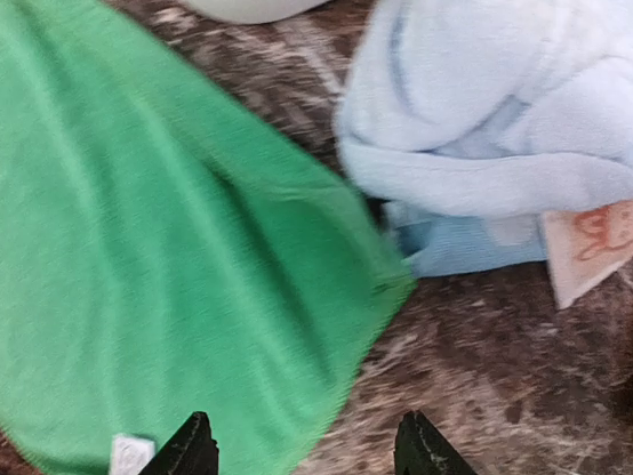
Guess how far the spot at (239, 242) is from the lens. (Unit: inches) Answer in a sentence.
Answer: From the viewpoint of this photo, the spot at (239, 242) is 7.8 inches away.
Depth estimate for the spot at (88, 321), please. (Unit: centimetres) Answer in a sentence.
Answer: The depth of the spot at (88, 321) is 19.1 centimetres.
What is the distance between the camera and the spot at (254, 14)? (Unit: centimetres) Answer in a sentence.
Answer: The spot at (254, 14) lies at roughly 18.5 centimetres from the camera.
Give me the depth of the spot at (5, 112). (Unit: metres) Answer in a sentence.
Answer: The depth of the spot at (5, 112) is 0.194 metres.
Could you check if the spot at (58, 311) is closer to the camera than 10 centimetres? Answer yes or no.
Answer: No.
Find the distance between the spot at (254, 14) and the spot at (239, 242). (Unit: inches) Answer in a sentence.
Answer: In the real scene, the spot at (254, 14) and the spot at (239, 242) are separated by 4.9 inches, point to point.
